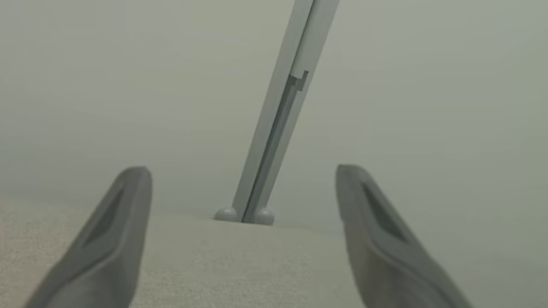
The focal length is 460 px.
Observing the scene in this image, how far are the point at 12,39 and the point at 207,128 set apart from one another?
0.967 feet

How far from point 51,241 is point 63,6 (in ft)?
1.169

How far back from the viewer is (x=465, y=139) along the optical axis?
0.909m

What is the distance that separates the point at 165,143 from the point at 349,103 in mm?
318

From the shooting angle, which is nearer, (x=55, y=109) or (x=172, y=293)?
(x=172, y=293)

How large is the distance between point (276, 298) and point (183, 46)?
1.357ft

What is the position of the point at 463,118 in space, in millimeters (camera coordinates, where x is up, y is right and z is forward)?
(66, 354, 889)

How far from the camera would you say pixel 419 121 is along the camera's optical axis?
2.823 ft

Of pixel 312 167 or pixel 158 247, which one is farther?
pixel 312 167

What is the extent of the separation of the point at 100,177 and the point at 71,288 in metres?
0.659

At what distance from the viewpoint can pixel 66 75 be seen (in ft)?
2.026

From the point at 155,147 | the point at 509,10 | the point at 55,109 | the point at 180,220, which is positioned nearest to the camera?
the point at 180,220

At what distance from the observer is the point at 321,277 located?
430mm

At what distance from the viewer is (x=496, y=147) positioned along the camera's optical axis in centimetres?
94.2

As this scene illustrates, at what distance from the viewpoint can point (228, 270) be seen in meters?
0.394

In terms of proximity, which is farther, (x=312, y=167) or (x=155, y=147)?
(x=312, y=167)

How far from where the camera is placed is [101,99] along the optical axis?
0.646m

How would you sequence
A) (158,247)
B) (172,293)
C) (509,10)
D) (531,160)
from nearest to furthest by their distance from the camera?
1. (172,293)
2. (158,247)
3. (509,10)
4. (531,160)

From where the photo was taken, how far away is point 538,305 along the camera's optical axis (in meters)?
0.533

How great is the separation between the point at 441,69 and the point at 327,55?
8.73 inches

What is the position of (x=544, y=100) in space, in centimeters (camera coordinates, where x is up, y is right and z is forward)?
(10.5, 53.2, 93.3)

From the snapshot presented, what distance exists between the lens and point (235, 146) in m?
0.753

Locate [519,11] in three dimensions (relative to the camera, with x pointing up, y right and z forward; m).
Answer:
(0.253, 0.434, 0.835)
